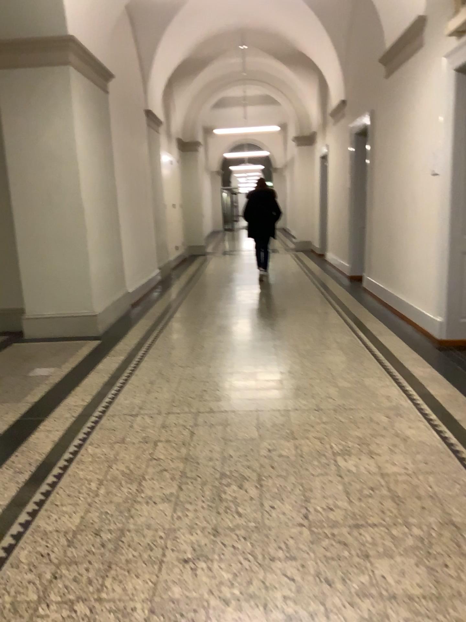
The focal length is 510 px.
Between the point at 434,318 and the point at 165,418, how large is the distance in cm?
289

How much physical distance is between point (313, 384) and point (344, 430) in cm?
82

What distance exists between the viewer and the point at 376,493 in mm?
2422

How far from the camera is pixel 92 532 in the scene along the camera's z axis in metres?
2.22

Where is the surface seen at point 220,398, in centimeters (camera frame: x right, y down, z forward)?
(-8, 67, 367)

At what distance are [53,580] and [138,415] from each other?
1.52m

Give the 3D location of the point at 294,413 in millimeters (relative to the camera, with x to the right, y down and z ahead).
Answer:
(406, 715, 3373)

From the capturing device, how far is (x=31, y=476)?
270 centimetres

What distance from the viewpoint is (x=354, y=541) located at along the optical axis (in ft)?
6.86

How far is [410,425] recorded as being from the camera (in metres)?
3.13

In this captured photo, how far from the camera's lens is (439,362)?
14.0ft

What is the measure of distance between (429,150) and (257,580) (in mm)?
4384

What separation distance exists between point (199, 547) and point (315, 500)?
604mm

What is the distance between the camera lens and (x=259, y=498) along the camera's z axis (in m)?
2.42

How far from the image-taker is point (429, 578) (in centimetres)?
187

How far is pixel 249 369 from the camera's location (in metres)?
4.28

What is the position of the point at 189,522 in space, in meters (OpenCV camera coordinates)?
(-0.19, 0.96, 2.25)

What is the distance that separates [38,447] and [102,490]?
715mm
